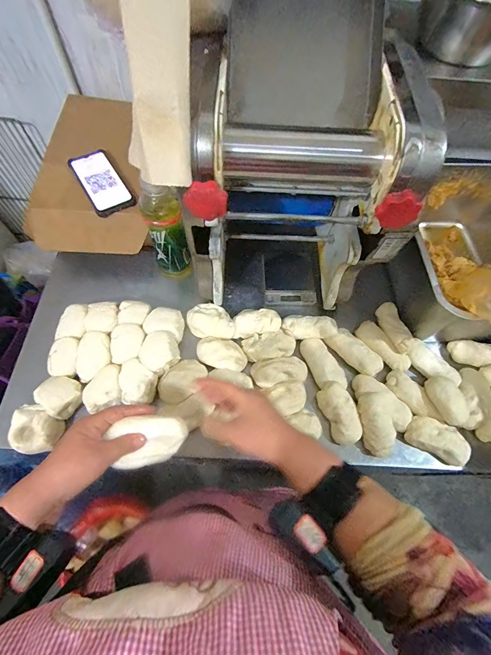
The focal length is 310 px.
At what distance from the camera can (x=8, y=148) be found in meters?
0.954

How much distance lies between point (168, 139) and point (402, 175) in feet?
0.810

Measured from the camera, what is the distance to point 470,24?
468mm

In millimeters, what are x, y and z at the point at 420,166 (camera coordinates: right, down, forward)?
(184, -170, 330)

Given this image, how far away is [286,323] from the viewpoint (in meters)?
0.598

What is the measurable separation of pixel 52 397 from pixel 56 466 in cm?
21.4

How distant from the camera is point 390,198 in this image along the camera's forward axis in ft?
1.076

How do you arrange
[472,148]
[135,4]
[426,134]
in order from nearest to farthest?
[135,4] → [426,134] → [472,148]

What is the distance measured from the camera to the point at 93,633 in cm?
19.7

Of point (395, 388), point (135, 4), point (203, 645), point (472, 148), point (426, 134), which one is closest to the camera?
point (203, 645)

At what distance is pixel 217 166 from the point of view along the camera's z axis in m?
0.332

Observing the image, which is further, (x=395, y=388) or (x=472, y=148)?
(x=472, y=148)

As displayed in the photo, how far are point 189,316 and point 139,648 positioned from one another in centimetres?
46.3

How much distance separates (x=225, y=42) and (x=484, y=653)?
61.1cm

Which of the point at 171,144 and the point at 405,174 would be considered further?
the point at 405,174

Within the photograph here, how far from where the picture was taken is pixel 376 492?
0.999 ft

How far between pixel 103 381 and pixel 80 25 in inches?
29.89

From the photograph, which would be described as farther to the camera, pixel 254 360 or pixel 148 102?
pixel 254 360

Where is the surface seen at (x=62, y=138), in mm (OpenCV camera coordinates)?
(-391, -402, 669)

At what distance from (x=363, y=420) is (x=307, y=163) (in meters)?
0.399

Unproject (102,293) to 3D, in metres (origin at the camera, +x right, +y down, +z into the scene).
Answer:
(-0.302, -0.072, 0.665)

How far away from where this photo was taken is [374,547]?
0.275 m

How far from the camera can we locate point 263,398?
1.160 ft
